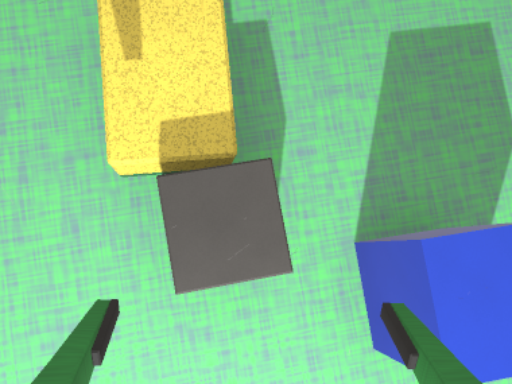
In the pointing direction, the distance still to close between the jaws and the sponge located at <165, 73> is 106 millimeters.
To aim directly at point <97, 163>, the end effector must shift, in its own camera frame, up.
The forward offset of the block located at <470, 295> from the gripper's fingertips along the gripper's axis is 32 millimeters.
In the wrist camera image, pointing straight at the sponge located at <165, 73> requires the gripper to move up.
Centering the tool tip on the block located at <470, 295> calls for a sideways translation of 94 millimeters right.
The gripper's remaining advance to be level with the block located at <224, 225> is 55 millimeters.
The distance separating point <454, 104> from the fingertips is 207 millimeters.
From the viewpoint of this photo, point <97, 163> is 239 millimeters away.
